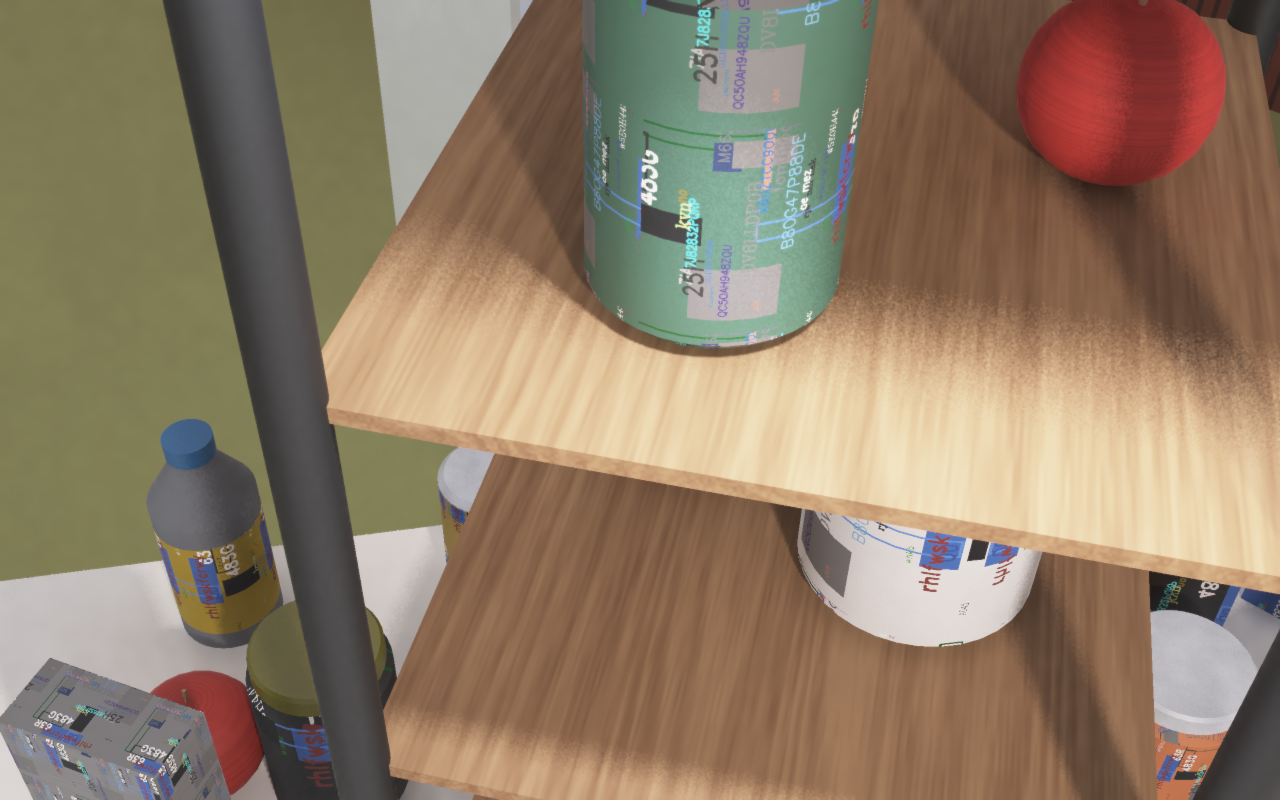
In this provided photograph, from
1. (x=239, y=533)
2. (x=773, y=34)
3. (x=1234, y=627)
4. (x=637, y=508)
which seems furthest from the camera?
(x=1234, y=627)

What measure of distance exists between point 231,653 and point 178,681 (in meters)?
0.099

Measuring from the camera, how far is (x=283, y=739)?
776 millimetres

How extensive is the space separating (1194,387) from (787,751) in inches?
7.51

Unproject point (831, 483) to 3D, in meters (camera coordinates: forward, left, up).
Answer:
(0.358, -0.047, -0.021)

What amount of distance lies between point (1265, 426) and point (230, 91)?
269mm

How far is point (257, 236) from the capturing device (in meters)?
0.328

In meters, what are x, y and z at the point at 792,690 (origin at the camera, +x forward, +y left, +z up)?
(0.513, -0.054, -0.103)

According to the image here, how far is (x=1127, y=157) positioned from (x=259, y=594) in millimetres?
658

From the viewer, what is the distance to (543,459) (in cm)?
36.9

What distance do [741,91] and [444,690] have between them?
0.867 feet

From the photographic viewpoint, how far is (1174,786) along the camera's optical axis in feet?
2.713

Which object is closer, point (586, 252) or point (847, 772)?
point (586, 252)

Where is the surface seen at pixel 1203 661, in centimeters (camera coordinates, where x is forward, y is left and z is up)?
(81.9, -32.0, -14.8)

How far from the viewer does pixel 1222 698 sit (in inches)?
31.51

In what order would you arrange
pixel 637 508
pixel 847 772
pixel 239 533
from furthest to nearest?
pixel 239 533, pixel 637 508, pixel 847 772

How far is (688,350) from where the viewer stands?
39.4 cm

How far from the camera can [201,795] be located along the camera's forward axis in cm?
71.1

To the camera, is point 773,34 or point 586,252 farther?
point 586,252

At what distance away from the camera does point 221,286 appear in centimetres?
267.0

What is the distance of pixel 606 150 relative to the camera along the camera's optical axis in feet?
1.189

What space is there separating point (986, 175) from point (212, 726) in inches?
22.09

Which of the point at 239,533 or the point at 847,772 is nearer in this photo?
the point at 847,772
